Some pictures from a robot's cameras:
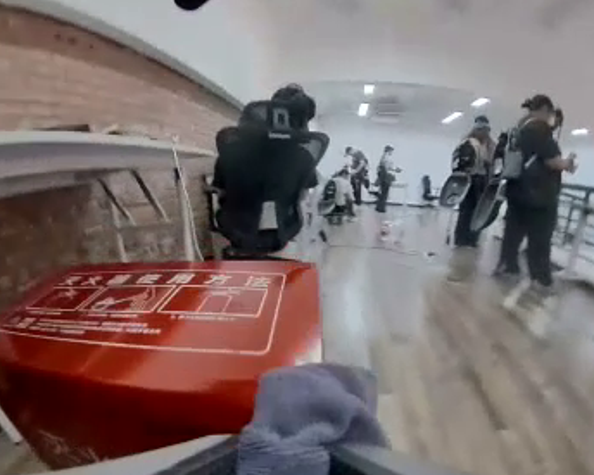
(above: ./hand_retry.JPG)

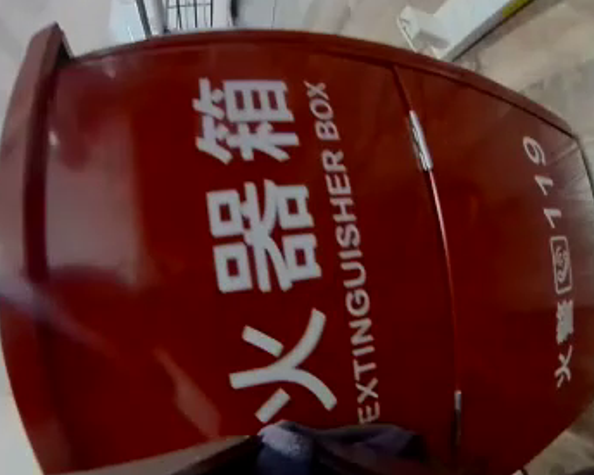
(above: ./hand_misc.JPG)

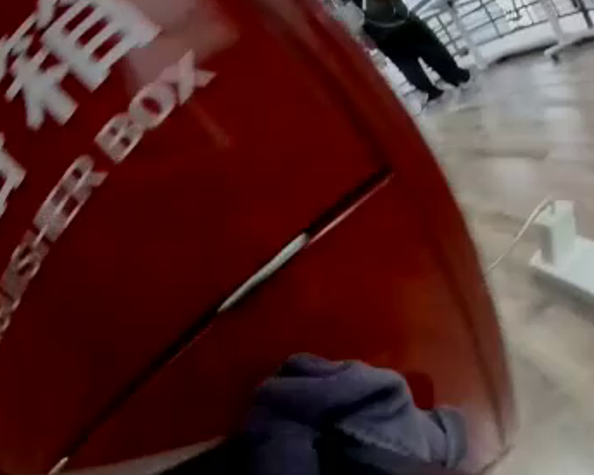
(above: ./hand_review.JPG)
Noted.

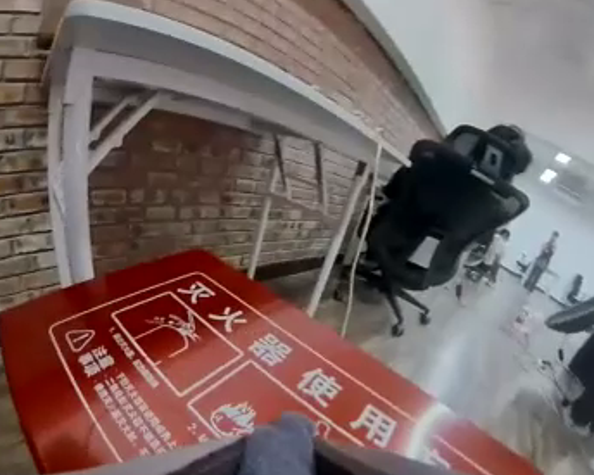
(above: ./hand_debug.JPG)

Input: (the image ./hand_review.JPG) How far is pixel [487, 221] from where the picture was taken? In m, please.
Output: 0.54 m
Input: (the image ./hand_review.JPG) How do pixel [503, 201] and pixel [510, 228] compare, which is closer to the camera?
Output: pixel [510, 228]
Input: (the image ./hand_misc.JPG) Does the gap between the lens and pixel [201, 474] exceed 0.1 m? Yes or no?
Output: no
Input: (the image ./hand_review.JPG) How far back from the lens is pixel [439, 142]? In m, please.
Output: 1.17 m
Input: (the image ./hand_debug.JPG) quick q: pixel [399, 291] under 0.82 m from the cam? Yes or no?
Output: no
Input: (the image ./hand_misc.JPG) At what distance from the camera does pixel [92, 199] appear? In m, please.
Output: 0.09 m
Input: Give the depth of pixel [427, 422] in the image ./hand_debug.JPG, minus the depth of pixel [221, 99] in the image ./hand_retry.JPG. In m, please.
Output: -2.21 m
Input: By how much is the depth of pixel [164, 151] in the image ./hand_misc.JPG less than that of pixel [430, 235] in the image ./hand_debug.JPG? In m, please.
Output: 1.03 m
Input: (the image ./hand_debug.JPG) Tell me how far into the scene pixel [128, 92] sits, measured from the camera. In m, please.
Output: 0.49 m
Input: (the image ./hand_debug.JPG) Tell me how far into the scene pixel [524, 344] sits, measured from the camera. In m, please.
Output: 1.82 m
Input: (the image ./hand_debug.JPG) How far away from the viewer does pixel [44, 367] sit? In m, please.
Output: 0.09 m
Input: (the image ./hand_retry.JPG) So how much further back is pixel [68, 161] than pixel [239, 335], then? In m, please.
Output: 0.31 m
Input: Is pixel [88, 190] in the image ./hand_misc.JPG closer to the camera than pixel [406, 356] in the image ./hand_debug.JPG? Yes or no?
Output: yes
